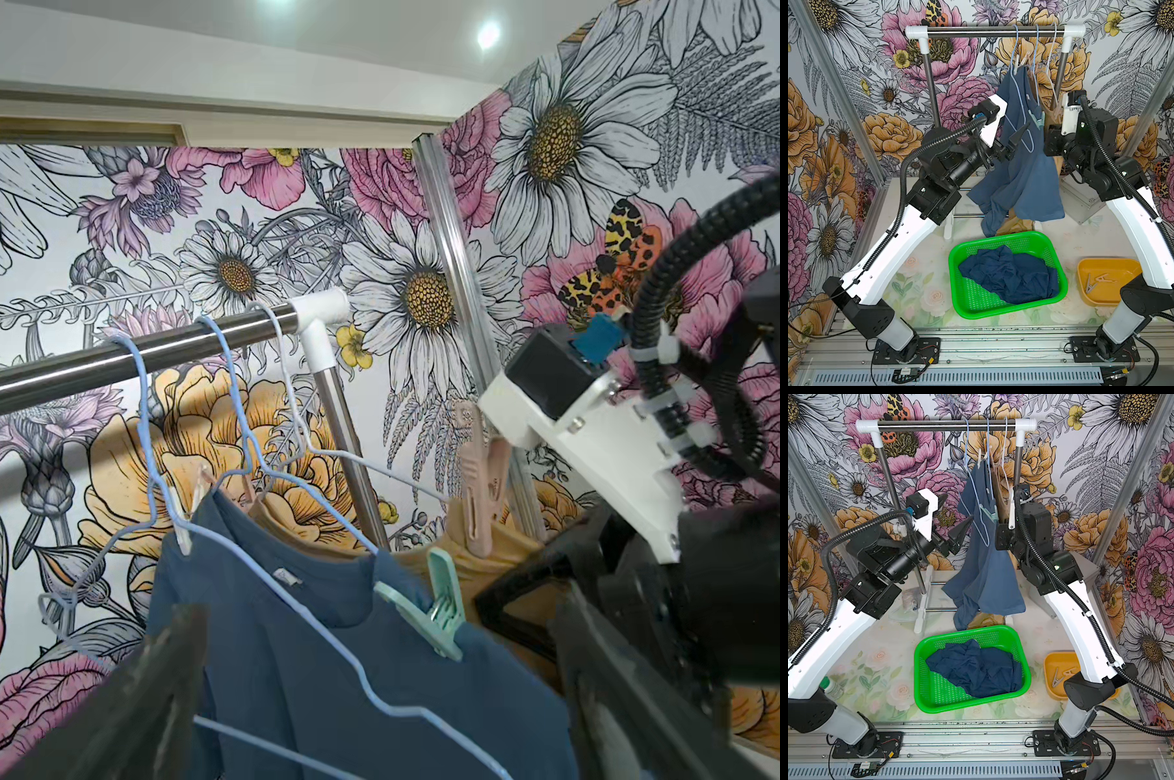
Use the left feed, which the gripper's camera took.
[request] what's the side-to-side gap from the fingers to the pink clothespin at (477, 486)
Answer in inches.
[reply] right: 1.8 inches
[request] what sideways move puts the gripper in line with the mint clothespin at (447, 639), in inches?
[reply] right: 1.1 inches
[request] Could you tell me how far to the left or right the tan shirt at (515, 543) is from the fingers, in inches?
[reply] right: 2.5 inches
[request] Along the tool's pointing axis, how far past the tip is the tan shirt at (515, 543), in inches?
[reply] ~3.9 inches
